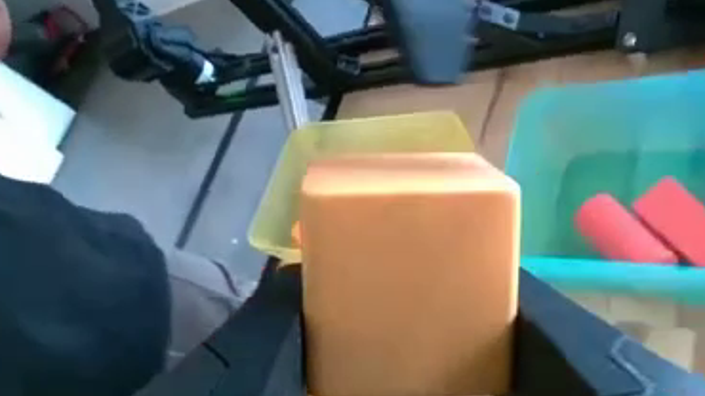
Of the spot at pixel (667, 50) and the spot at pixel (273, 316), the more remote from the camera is the spot at pixel (667, 50).
